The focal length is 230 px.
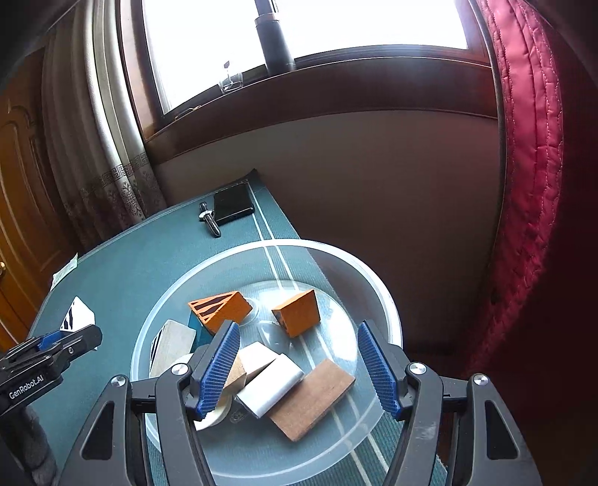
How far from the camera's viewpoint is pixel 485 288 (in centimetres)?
34.5

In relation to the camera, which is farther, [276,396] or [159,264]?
[159,264]

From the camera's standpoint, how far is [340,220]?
0.548 m

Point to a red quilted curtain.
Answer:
(523,186)

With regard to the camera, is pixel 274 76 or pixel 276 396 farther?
pixel 274 76

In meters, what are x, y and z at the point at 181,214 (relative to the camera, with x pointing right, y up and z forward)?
(-0.278, 0.115, 0.479)

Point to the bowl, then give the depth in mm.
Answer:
(336, 254), 211 mm

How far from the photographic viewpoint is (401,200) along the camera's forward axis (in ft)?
1.484

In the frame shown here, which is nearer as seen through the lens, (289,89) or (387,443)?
(387,443)

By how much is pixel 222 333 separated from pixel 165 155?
78.1 cm

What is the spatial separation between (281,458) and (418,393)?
0.112 m

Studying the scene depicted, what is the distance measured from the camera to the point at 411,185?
422 millimetres

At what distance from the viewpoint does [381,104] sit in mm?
343

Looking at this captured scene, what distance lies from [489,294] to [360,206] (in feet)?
1.114

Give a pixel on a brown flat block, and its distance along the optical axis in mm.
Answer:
[314, 396], 132 mm

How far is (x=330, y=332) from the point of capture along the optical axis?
18.4 centimetres

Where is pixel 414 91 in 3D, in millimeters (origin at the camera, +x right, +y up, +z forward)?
(211, 318, 297)

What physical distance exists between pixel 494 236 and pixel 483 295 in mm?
119

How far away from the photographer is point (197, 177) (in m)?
0.637

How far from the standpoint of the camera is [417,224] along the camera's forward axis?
0.467 metres

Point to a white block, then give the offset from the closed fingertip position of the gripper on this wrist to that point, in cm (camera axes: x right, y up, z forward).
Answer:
(270, 385), offset (-1.9, -3.9, -0.1)
